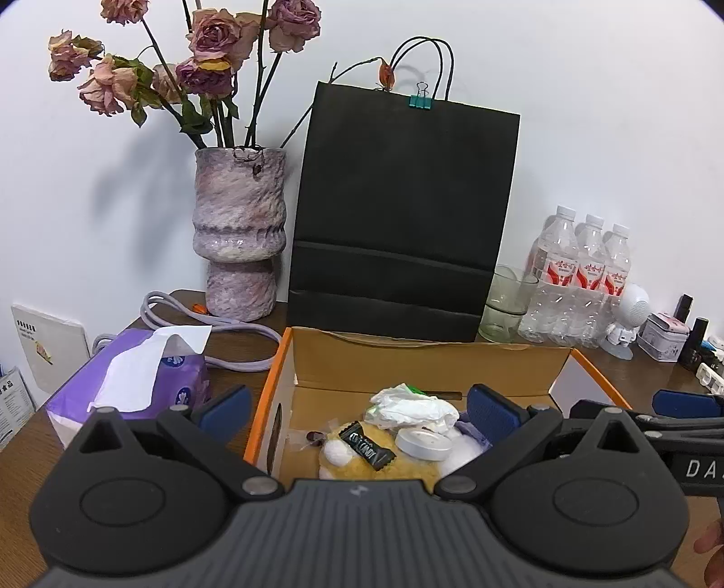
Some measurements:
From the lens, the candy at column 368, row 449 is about 20.3cm away.
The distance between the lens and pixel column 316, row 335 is 31.7cm.
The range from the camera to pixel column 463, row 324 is 42.6cm.
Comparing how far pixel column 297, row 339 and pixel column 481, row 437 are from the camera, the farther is pixel column 297, row 339.
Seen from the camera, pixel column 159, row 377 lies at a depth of 22.4cm.
